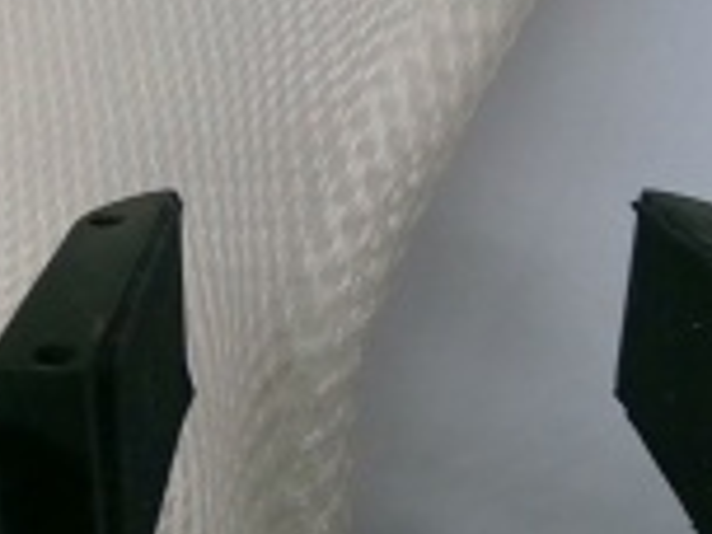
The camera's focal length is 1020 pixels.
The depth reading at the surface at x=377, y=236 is 112 millimeters.
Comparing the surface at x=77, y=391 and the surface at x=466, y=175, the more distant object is the surface at x=466, y=175.
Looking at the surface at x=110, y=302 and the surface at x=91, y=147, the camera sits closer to the surface at x=110, y=302.
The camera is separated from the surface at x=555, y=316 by 157 millimeters.
